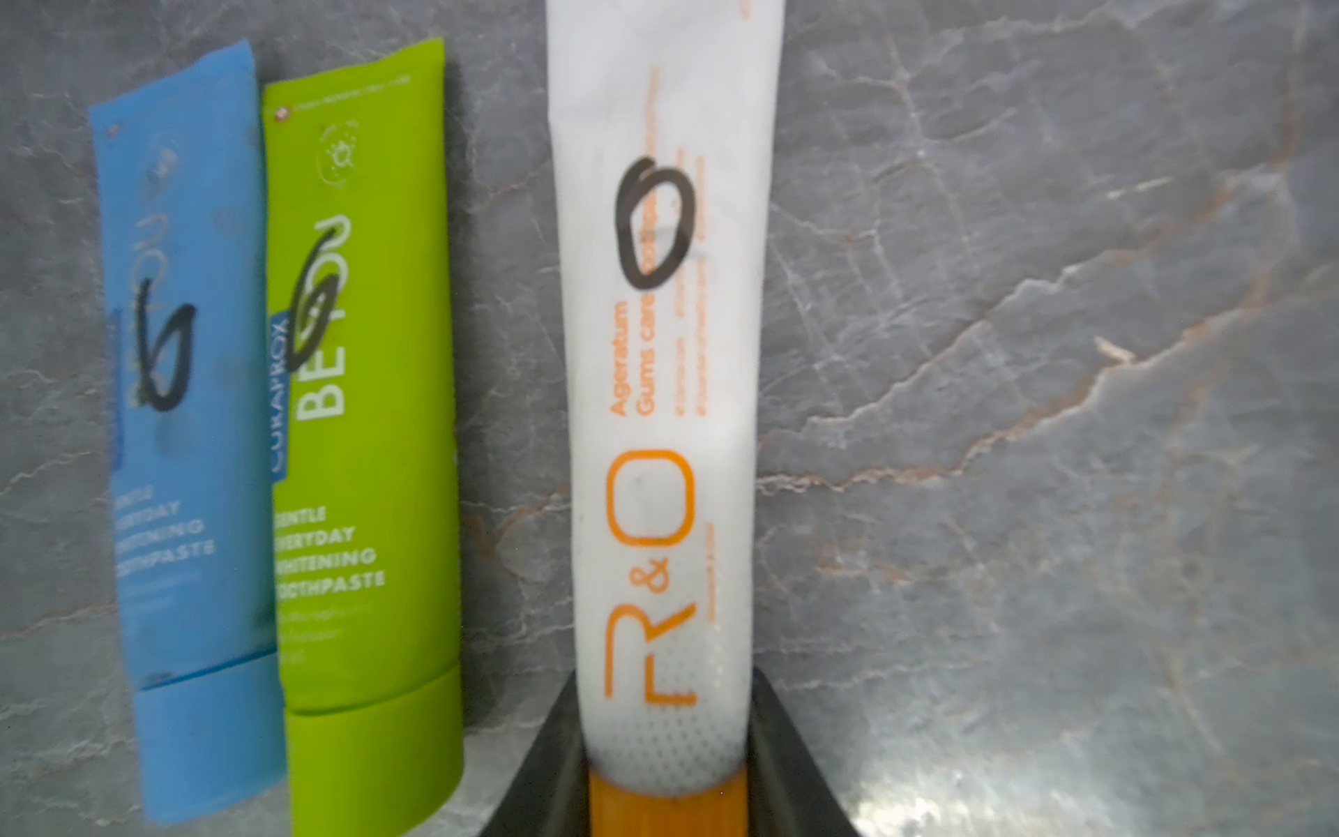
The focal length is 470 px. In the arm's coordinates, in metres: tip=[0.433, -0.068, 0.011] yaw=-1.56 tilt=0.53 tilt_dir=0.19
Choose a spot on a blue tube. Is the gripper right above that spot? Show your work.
Blue tube: at (178, 132)
Going straight down, the gripper lands at: (666, 687)
Error right in the picture ≈ -0.112 m
Error up in the picture ≈ 0.113 m
Picture right, in the arm's axes = (cos(yaw), sin(yaw)) = (cos(-1.56), sin(-1.56)) = (0.011, -1.000)
Picture up, in the arm's axes = (-sin(yaw), cos(yaw)) = (1.000, 0.011)
Move = error right × picture right + error up × picture up = -0.112 × (0.011, -1.000) + 0.113 × (1.000, 0.011) = (0.112, 0.113) m
Target = tip + move = (0.433, -0.068) + (0.112, 0.113) = (0.545, 0.045) m
Distance to move = √(0.112² + 0.113²) = 0.159 m
Lined up (within 0.02 m)? 0.159 ≥ 0.02, so no
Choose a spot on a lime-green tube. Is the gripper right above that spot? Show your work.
Lime-green tube: at (356, 158)
Going straight down, the gripper lands at: (666, 687)
Error right in the picture ≈ -0.066 m
Error up in the picture ≈ 0.104 m
Picture right, in the arm's axes = (cos(yaw), sin(yaw)) = (cos(-1.56), sin(-1.56)) = (0.011, -1.000)
Picture up, in the arm's axes = (-sin(yaw), cos(yaw)) = (1.000, 0.011)
Move = error right × picture right + error up × picture up = -0.066 × (0.011, -1.000) + 0.104 × (1.000, 0.011) = (0.103, 0.067) m
Target = tip + move = (0.433, -0.068) + (0.103, 0.067) = (0.536, -0.001) m
Distance to move = √(0.103² + 0.067²) = 0.123 m
Lined up (within 0.02 m)? 0.123 ≥ 0.02, so no
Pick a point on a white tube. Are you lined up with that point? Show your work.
White tube: at (662, 71)
Going straight down, the gripper lands at: (666, 687)
Error right in the picture ≈ 0.002 m
Error up in the picture ≈ 0.104 m
Picture right, in the arm's axes = (cos(yaw), sin(yaw)) = (cos(-1.56), sin(-1.56)) = (0.011, -1.000)
Picture up, in the arm's axes = (-sin(yaw), cos(yaw)) = (1.000, 0.011)
Move = error right × picture right + error up × picture up = 0.002 × (0.011, -1.000) + 0.104 × (1.000, 0.011) = (0.104, -0.001) m
Target = tip + move = (0.433, -0.068) + (0.104, -0.001) = (0.537, -0.069) m
Distance to move = √(0.104² + (-0.001)²) = 0.104 m
Lined up (within 0.02 m)? 0.104 ≥ 0.02, so no
